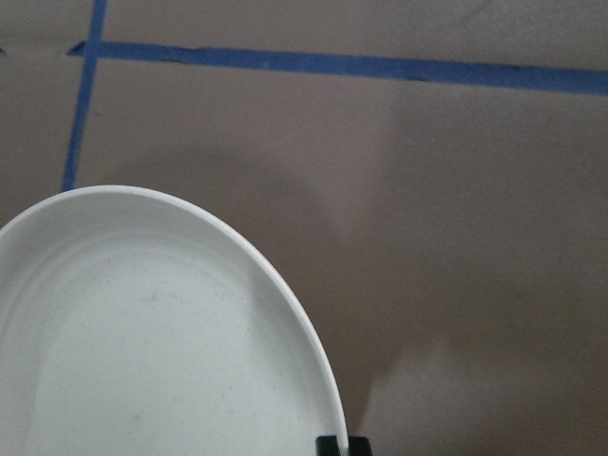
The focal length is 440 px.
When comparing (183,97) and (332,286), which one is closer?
(332,286)

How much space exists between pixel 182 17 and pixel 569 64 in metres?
0.182

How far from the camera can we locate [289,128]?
20.5 centimetres

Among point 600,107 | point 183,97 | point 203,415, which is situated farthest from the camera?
point 183,97

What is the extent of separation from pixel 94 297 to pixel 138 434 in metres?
0.067

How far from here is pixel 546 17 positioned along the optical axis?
0.174 m

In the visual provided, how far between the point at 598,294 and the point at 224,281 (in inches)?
5.83

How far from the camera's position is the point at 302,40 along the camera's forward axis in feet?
0.673

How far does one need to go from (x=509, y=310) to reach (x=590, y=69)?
3.92 inches

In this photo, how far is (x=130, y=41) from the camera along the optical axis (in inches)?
9.33

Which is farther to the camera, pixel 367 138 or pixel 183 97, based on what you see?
pixel 183 97

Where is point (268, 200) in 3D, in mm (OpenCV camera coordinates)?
(-17, -12, 207)

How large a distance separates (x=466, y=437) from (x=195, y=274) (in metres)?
0.132

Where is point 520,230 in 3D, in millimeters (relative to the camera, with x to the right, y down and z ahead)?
(86, 2, 175)

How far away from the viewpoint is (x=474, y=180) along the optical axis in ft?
0.594

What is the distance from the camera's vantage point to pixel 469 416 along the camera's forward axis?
0.585 feet

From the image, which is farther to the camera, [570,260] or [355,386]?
[355,386]

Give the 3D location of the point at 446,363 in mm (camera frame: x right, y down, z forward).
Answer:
(59, 57, 181)

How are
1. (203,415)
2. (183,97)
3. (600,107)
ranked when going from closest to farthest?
(600,107) → (203,415) → (183,97)

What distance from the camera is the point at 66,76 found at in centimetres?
25.1

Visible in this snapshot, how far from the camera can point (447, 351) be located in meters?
0.181

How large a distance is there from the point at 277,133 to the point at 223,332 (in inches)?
3.70

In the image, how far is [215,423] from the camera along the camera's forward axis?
19.0cm
